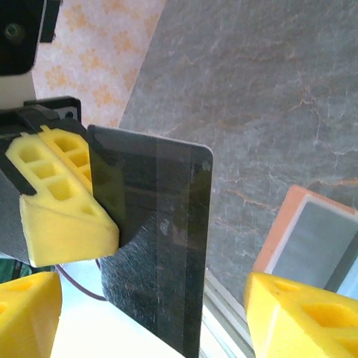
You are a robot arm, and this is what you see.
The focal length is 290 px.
Question: In the end effector's frame, what's the up/down move from the current aim to the black card at (x=160, y=224)?
Answer: 1.5 cm up

Question: Checking: how far is the black card at (x=160, y=224) from my camera right now?
Answer: 9.8 cm

